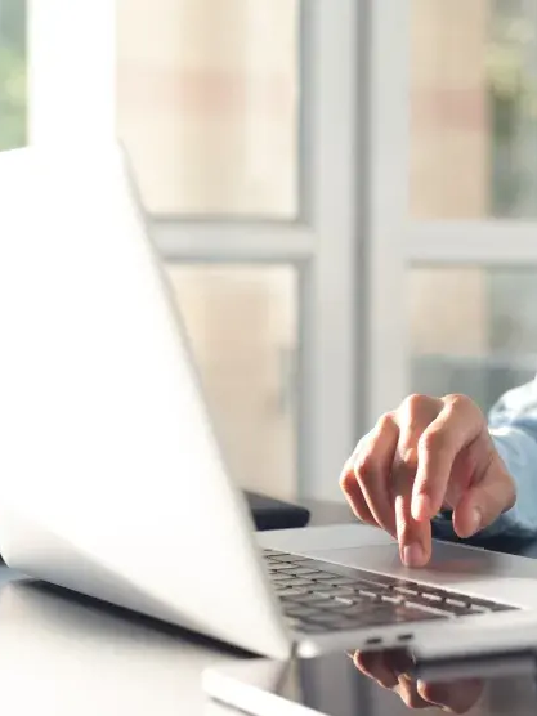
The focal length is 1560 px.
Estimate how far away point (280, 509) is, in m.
1.27
